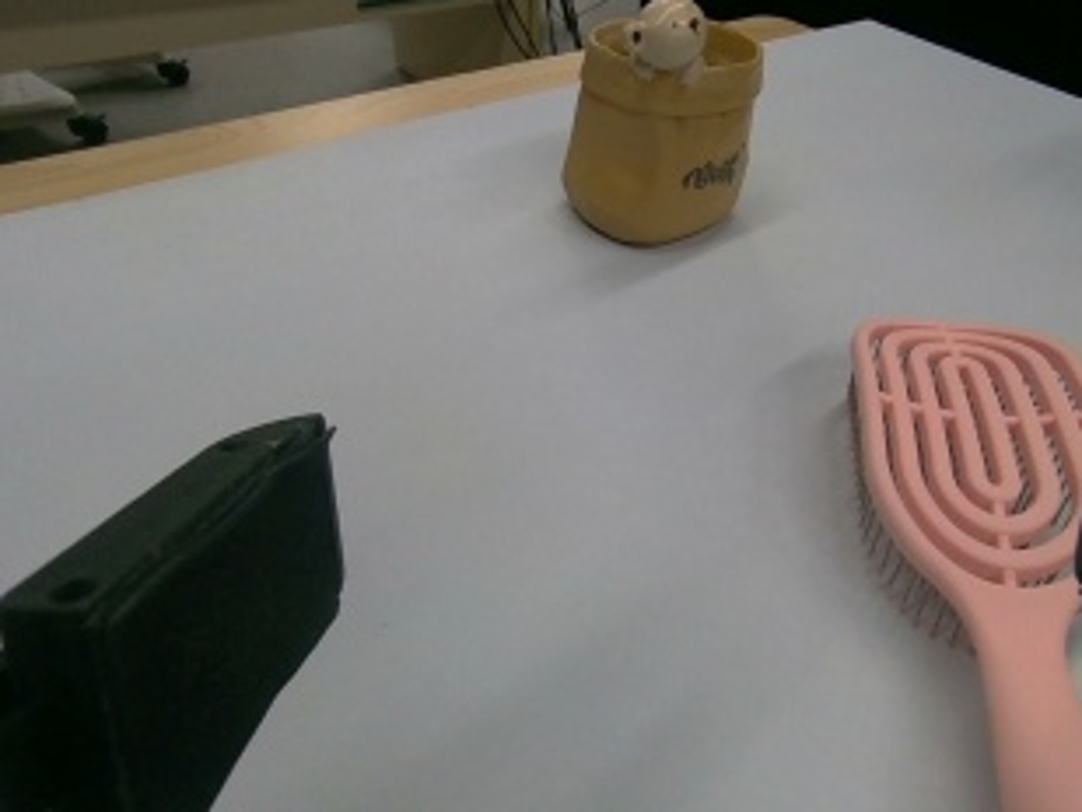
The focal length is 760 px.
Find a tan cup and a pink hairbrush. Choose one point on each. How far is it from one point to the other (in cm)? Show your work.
Tan cup: at (660, 138), depth ≈ 30.5 cm
Pink hairbrush: at (975, 400), depth ≈ 23.2 cm
Difference across the image ≈ 14.0 cm
Depth difference = 30.5 - 23.2 = 7.3 cm
Total distance = √(difference across the image² + depth difference²) = √(14.0² + 7.3²) = 15.8 cm
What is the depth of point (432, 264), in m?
0.315
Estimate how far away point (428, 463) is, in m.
0.233
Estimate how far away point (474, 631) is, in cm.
19.2
